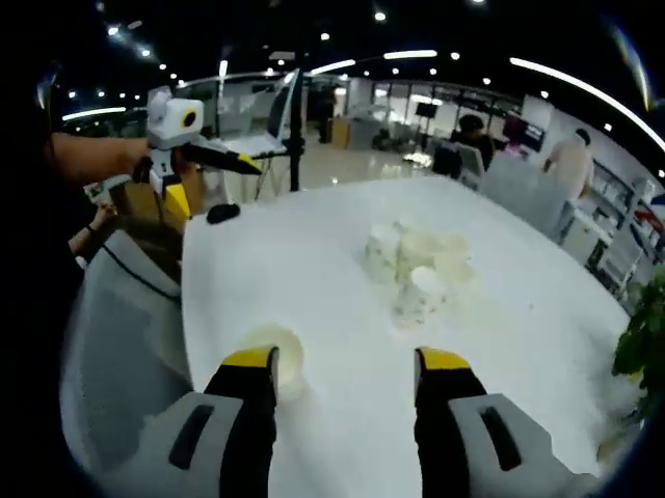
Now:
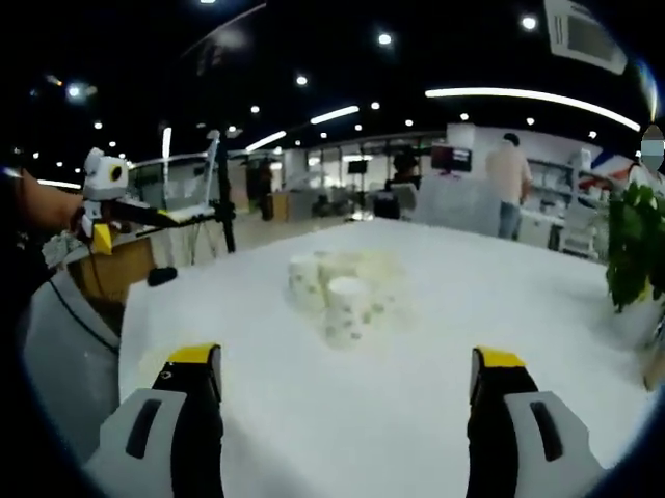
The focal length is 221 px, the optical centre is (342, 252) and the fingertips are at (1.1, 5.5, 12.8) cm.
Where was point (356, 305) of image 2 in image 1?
[430, 299]
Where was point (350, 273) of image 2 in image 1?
[429, 262]
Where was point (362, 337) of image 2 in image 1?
[425, 323]
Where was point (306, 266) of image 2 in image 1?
[386, 242]
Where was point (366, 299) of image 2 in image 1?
[439, 295]
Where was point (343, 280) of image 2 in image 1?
[423, 272]
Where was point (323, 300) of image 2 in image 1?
[396, 277]
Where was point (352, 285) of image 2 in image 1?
[432, 281]
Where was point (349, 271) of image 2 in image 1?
[428, 259]
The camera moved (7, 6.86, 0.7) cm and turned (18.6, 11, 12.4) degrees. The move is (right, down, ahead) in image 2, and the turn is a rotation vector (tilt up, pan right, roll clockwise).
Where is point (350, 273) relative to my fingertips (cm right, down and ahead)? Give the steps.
In image 1: (429, 262)
Lens distortion: small
Corrected for the turn = (429, 262) rotated by (-18.6, -11, -12.4) degrees = (394, 319)
Parallax in y = 319 - 273 = 46 px
Pixels from centre = 319 - 252 = 67 px
Depth = (focal length * move down - pixels from centre * move ahead) / parallax = (221 * 6.86 - 67 * 0.7) / 46 = (1516.06 - 46.9) / 46 = 1469.16 / 46 = 31.9 cm
Right of the camera = (x - centre x) * depth / focal length = (350 - 342) * 31.9 / 221 = 1.2 cm
Down from the camera = (y - centre y) * depth / focal length = (273 - 252) * 31.9 / 221 = 3.0 cm
From the fingertips = (right, down, depth) - fingertips = (1.2, 3.0, 31.9) - (1.1, 5.5, 12.8) = (0.1, -2.5, 19.1) cm
Between the fingers? no
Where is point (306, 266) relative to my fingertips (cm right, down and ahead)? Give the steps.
In image 1: (386, 242)
Lens distortion: small
Corrected for the turn = (386, 242) rotated by (-18.6, -11, -12.4) degrees = (348, 310)
Parallax in y = 310 - 266 = 44 px
Pixels from centre = 310 - 252 = 58 px
Depth = (focal length * move down - pixels from centre * move ahead) / parallax = (221 * 6.86 - 58 * 0.7) / 44 = (1516.06 - 40.6) / 44 = 1475.46 / 44 = 33.5 cm
Right of the camera = (x - centre x) * depth / focal length = (306 - 342) * 33.5 / 221 = -5.5 cm
Down from the camera = (y - centre y) * depth / focal length = (266 - 252) * 33.5 / 221 = 2.1 cm
From the fingertips = (right, down, depth) - fingertips = (-5.5, 2.1, 33.5) - (1.1, 5.5, 12.8) = (-6.6, -3.4, 20.7) cm
Between the fingers? no
